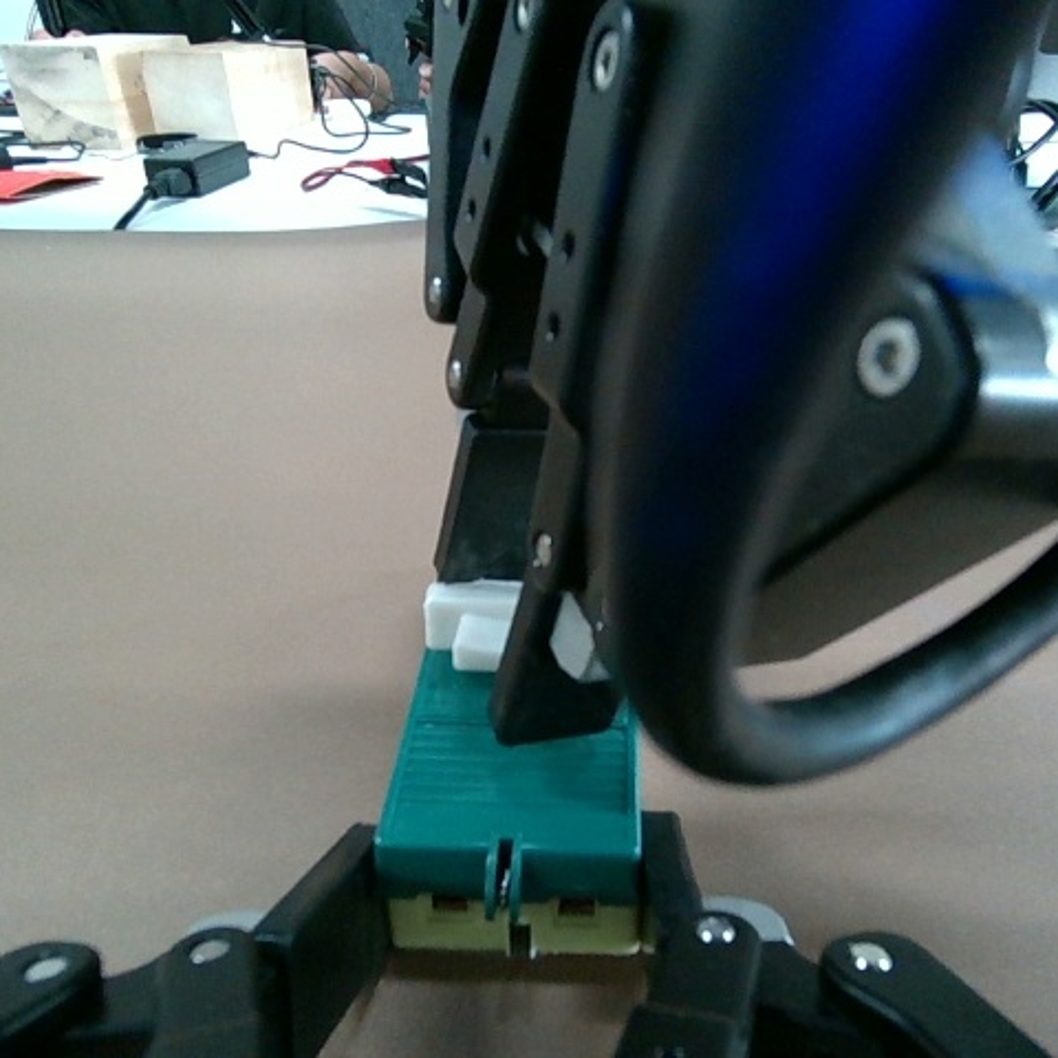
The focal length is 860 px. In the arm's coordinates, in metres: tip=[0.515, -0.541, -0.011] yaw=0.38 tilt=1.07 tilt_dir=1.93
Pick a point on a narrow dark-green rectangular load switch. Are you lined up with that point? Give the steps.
Narrow dark-green rectangular load switch: at (514, 799)
Going straight down, the gripper lands at: (510, 861)
Error right in the image ≈ 0.002 m
Error up in the image ≈ -0.012 m, ignoring height (the point only appears above the landing spot because of the viewpoint)
Image right, in the arm's axes = (cos(yaw), sin(yaw)) = (cos(0.38), sin(0.38)) = (0.929, 0.371)
Image up, in the arm's axes = (-sin(yaw), cos(yaw)) = (-0.371, 0.929)
Move = error right × image right + error up × image up = 0.002 × (0.929, 0.371) + (-0.012) × (-0.371, 0.929) = (0.006, -0.010) m
New position = tip + move = (0.515, -0.541) + (0.006, -0.010) = (0.521, -0.551) m
Distance to move = √(0.006² + (-0.010)²) = 0.012 m
Lined up (within 0.02 m)? 0.012 < 0.02, so yes
